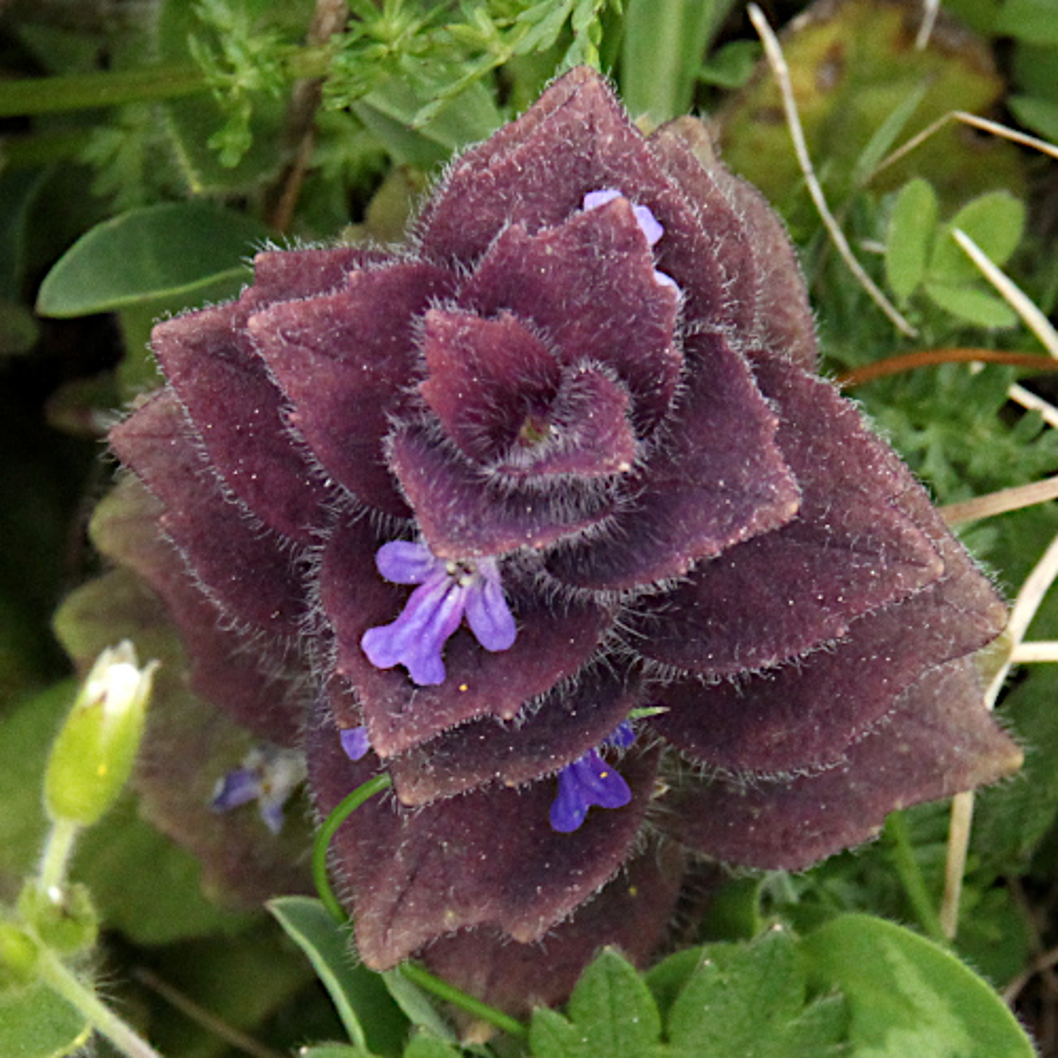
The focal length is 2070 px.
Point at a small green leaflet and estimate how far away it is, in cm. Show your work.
Position in the image: (153, 259)
Edge pixels: (41, 286), (267, 231)
Span in the image = sqrt((267 - 41)^2 + (286 - 231)^2) = 233 px
True span ≈ 2.5 cm
Distance = focal length * true span / span in the image = 2070 * 2.5 / 233 = 22.2 cm
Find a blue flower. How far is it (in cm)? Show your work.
Position in the image: (436, 610)
Edge pixels: (365, 650), (498, 576)
Span in the image = sqrt((498 - 365)^2 + (650 - 576)^2) = 152 px
True span ≈ 1.2 cm
Distance = focal length * true span / span in the image = 2070 * 1.2 / 152 = 16.3 cm
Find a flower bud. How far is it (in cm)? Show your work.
Position in the image: (98, 737)
Edge pixels: (66, 819), (132, 646)
Span in the image = sqrt((132 - 66)^2 + (819 - 646)^2) = 185 px
True span ≈ 1.6 cm
Distance = focal length * true span / span in the image = 2070 * 1.6 / 185 = 17.9 cm
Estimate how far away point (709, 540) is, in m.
0.156
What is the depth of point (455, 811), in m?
0.177
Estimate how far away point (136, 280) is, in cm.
21.6
